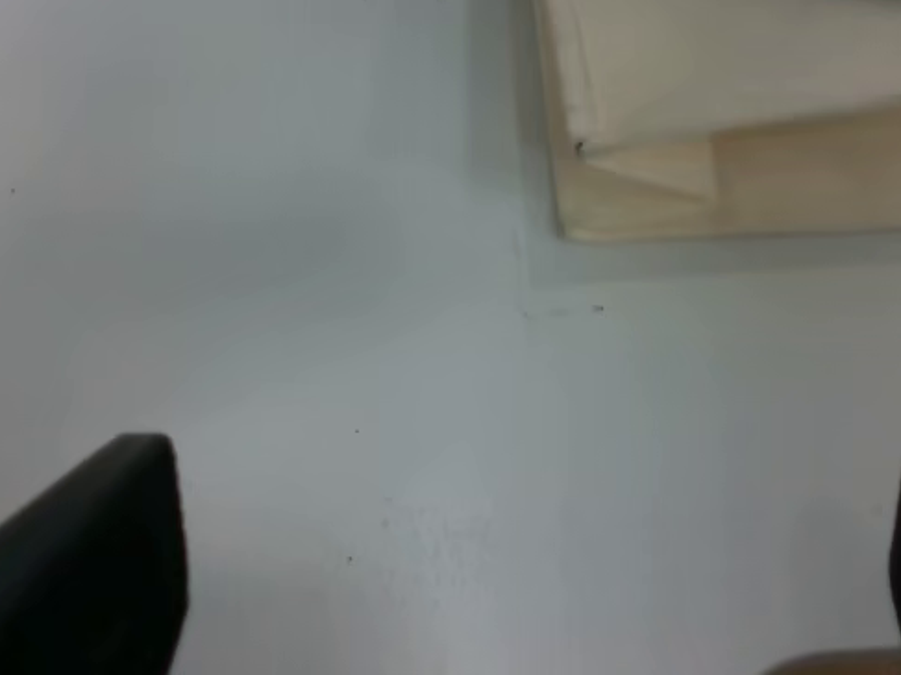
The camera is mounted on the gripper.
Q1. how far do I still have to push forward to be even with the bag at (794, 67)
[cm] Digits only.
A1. 29.5

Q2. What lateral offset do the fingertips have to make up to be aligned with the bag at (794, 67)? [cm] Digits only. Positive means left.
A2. -10.2

